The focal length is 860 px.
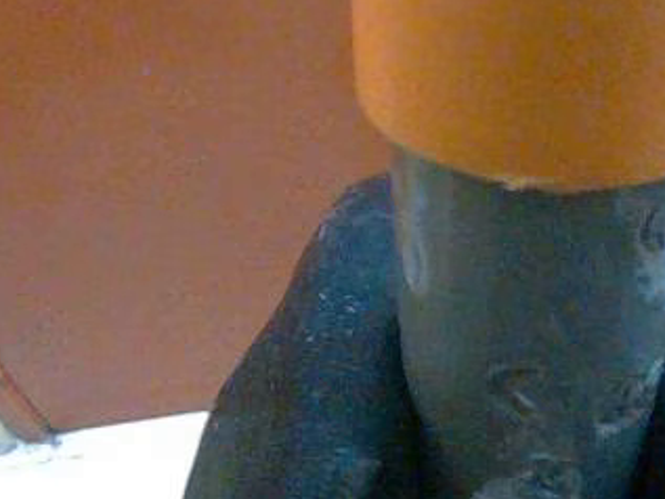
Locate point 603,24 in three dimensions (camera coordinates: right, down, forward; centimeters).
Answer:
(1.5, -1.3, 4.6)

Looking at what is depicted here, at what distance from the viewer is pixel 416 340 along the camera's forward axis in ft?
0.196

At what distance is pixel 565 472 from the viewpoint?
6.3 centimetres

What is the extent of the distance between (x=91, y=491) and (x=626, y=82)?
104.3 cm

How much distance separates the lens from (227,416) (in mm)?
66

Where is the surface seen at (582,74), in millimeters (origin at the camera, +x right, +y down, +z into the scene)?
(15, -10, 48)

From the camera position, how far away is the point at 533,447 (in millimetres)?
61

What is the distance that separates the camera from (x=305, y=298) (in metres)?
0.070

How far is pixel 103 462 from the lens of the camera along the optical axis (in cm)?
103.7

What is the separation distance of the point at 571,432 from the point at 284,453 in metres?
0.020

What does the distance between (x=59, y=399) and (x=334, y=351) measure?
40.38 inches

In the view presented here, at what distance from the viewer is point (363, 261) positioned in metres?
0.071

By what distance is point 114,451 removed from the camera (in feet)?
3.431

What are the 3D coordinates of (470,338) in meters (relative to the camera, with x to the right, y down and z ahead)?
(0.009, 0.006, 0.056)

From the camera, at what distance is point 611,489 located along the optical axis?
0.214 feet
